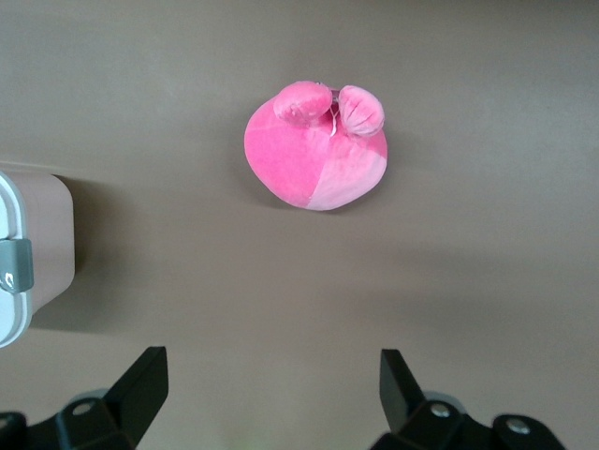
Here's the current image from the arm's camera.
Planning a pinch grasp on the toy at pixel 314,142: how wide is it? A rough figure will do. About 18 centimetres across.
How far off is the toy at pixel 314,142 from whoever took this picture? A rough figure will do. Approximately 40 centimetres.
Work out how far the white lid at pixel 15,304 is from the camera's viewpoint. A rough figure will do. 44 centimetres, roughly.
